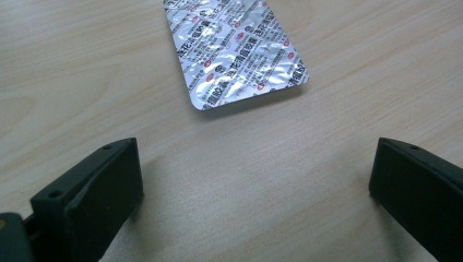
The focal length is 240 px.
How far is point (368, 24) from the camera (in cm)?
14.1
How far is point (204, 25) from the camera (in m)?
0.128
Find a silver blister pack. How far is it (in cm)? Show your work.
Position in the image: (241, 62)
Endpoints: (178, 56), (282, 29)
Size in pixels = sqrt((282 - 178)^2 + (56 - 29)^2) = 107 px
Actual size: about 5.7 cm
Depth = focal length * actual size / size in pixels = 240 * 5.7 / 107 = 12.8 cm
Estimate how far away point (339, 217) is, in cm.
9.2
